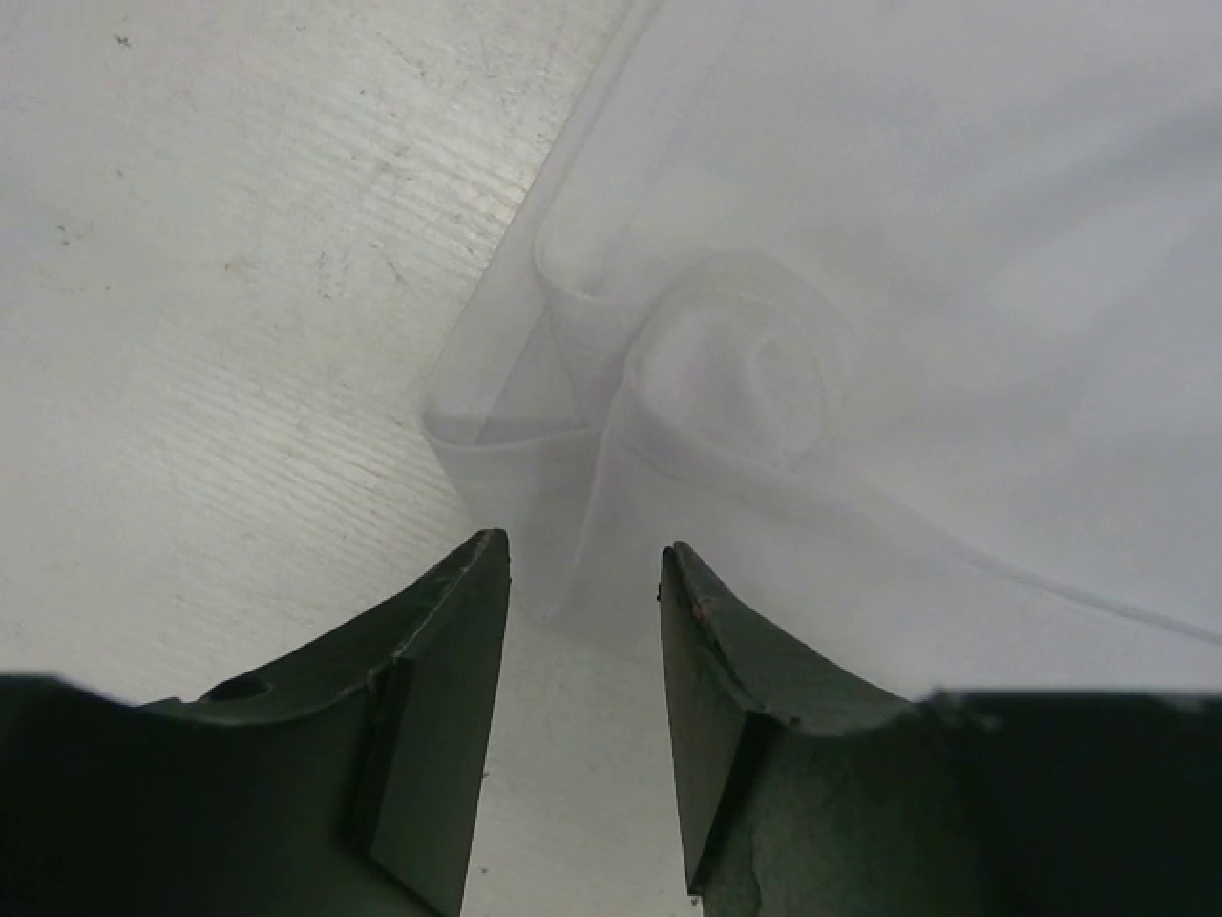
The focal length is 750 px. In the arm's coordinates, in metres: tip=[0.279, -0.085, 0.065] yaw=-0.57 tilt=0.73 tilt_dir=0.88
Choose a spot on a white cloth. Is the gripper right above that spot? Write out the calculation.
White cloth: at (846, 306)
Spot straight below the gripper: (570, 501)
Error right in the image ≈ 0.071 m
Error up in the image ≈ 0.052 m
Image right, in the arm's axes = (cos(yaw), sin(yaw)) = (cos(-0.57), sin(-0.57)) = (0.842, -0.540)
Image up, in the arm's axes = (-sin(yaw), cos(yaw)) = (0.540, 0.842)
Move = error right × image right + error up × image up = 0.071 × (0.842, -0.540) + 0.052 × (0.540, 0.842) = (0.088, 0.005) m
New position = tip + move = (0.279, -0.085) + (0.088, 0.005) = (0.367, -0.080) m
Distance to move = √(0.088² + 0.005²) = 0.088 m
Lined up (within 0.02 m)? 0.088 ≥ 0.02, so no
